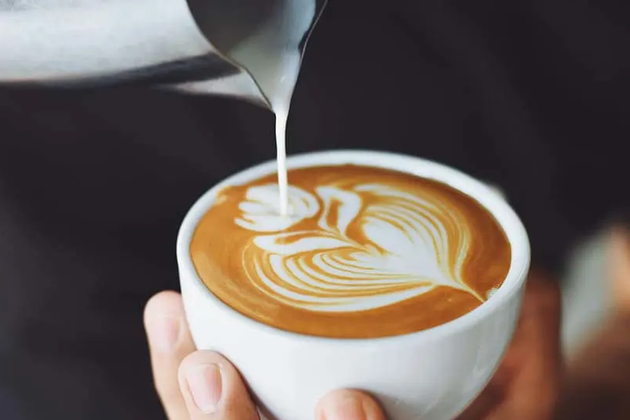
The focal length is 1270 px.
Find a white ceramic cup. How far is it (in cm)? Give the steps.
Position in the image: (362, 364)
Opposite edges: (193, 336), (516, 322)
Span in pixels = √((516 - 193)² + (336 - 322)²) = 323 px
Real span ≈ 9.1 cm
Depth = focal length · real span / span in pixels = 1270 · 9.1 / 323 = 35.8 cm
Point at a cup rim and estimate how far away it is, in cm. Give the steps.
Position in the image: (384, 163)
Opposite edges: (181, 225), (529, 245)
Span in pixels = √((529 - 181)² + (245 - 225)²) = 349 px
Real span ≈ 11.3 cm
Depth = focal length · real span / span in pixels = 1270 · 11.3 / 349 = 41.1 cm
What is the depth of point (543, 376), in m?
0.44
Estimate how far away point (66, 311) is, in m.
0.53
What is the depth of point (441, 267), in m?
0.39
